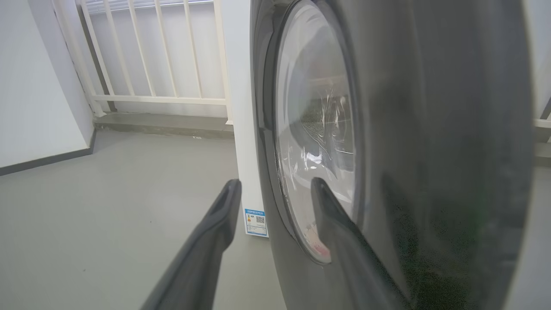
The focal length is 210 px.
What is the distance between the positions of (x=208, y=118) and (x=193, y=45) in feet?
1.460

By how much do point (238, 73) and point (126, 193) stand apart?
0.827m

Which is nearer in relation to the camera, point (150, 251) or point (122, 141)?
point (150, 251)

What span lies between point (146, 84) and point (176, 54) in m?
0.306

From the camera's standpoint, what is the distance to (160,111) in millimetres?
1423

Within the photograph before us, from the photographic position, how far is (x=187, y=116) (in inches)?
55.72

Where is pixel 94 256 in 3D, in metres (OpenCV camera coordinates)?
(-0.572, 0.338, 0.634)

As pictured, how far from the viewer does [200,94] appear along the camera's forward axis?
1279 mm

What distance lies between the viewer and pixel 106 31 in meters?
1.170

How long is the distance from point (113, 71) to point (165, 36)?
1.512 feet

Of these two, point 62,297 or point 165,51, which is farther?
point 165,51

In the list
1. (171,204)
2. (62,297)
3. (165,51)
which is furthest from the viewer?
(165,51)

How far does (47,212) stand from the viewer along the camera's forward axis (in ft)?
2.632

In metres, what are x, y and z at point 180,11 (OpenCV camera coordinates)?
(-0.491, -0.718, 1.056)

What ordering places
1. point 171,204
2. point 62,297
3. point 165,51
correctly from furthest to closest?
1. point 165,51
2. point 171,204
3. point 62,297

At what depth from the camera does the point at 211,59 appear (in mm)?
1159

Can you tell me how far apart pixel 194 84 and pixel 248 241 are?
38.55 inches

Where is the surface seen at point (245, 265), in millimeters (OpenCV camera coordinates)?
(-88, 341, 613)

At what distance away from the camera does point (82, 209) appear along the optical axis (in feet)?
2.718

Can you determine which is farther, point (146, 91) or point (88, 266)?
point (146, 91)

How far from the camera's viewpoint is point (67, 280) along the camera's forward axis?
565 millimetres

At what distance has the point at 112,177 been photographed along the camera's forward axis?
1025 mm

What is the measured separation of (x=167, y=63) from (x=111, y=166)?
0.660 m
